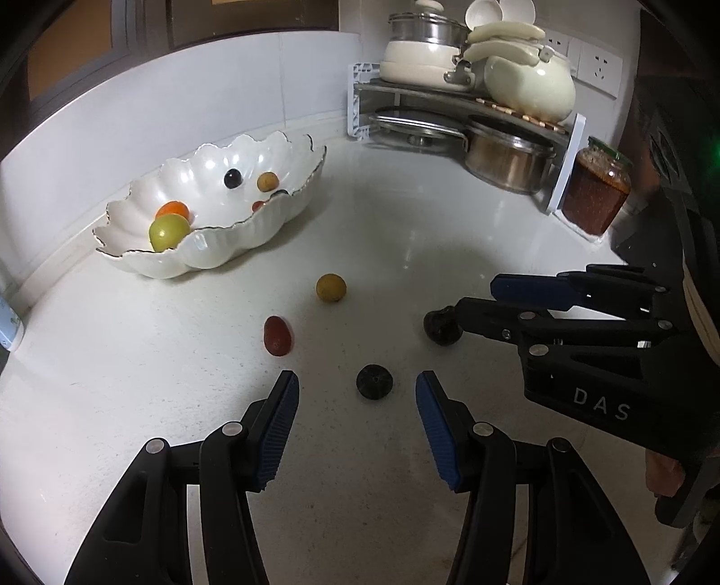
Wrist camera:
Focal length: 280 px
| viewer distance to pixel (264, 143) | 33.6 cm. |
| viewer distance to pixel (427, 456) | 14.4 cm. |
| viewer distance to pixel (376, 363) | 18.5 cm. |
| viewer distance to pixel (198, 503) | 11.7 cm. |
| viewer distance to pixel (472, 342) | 19.6 cm. |
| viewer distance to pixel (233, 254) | 22.0 cm. |
